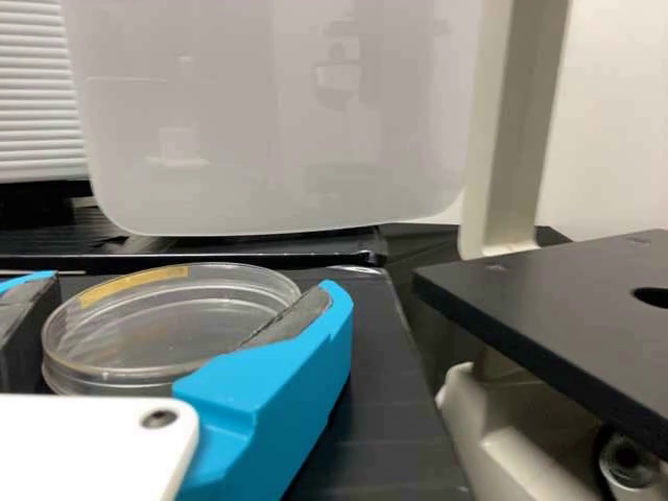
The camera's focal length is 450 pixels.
Depth reading at the spot at (x=628, y=56)?
a) 60.5 cm
b) 116.4 cm
c) 16.3 cm
d) 31.4 cm
a
Guess how far the spot at (x=152, y=130) is from the lens.
a) 29.4 cm
b) 62.4 cm
a
Estimate how far the spot at (x=454, y=58) lies from the spot at (x=220, y=114) in the physical scene.
a) 28.3 cm
b) 17.6 cm
c) 45.6 cm
d) 73.5 cm
b
Compute the norm of the vector from the spot at (x=152, y=130) to the spot at (x=254, y=101).
a) 6.8 cm
b) 10.3 cm
c) 15.7 cm
d) 24.0 cm
a
